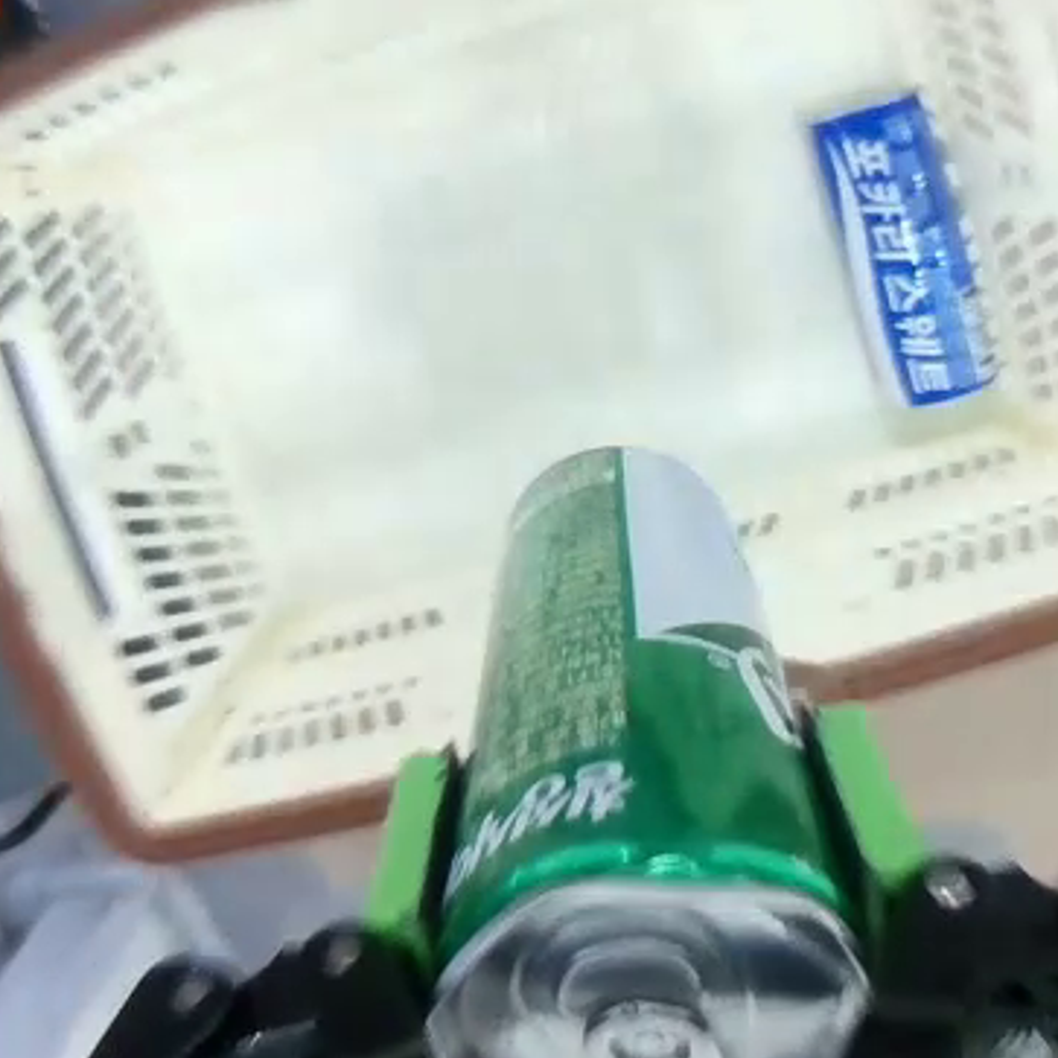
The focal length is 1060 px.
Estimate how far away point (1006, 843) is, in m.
0.560
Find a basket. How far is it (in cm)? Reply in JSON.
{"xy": [53, 415], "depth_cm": 34.9}
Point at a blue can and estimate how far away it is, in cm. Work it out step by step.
Pixel: (913, 257)
Opposite edges: (865, 106), (950, 403)
Span in pixels = √((950 − 865)² + (403 − 106)²) = 309 px
Actual span ≈ 12.9 cm
Depth = focal length × actual span / span in pixels = 1060 × 12.9 / 309 = 44.3 cm
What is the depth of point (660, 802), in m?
0.106
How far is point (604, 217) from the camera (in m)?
0.462
